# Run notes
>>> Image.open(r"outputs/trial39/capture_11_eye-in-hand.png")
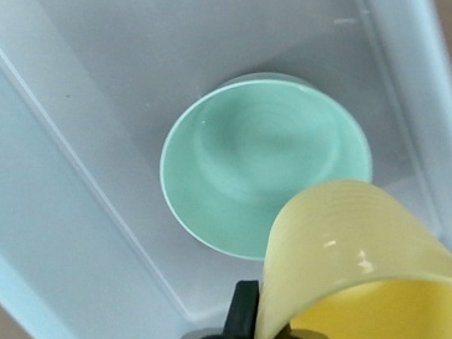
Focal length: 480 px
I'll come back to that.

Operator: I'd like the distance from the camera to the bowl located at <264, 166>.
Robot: roughly 0.318 metres
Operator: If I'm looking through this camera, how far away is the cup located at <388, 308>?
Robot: roughly 0.209 metres
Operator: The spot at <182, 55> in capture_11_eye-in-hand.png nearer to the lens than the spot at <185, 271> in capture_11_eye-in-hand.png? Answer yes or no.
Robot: yes
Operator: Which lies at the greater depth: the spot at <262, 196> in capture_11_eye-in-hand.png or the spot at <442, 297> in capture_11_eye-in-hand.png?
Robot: the spot at <262, 196> in capture_11_eye-in-hand.png
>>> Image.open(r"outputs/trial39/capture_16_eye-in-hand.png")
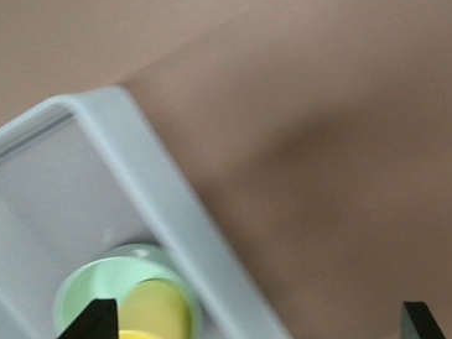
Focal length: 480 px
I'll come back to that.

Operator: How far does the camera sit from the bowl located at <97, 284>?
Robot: roughly 0.457 metres
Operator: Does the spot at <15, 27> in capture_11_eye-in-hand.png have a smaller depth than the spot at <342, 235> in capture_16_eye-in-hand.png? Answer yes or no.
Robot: yes
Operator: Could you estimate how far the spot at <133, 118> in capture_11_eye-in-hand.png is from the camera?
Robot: roughly 0.313 metres
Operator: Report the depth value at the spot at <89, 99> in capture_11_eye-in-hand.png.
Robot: roughly 0.308 metres
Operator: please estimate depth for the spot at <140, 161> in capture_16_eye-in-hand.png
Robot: roughly 0.356 metres
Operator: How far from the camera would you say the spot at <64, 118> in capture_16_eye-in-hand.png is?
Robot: roughly 0.426 metres
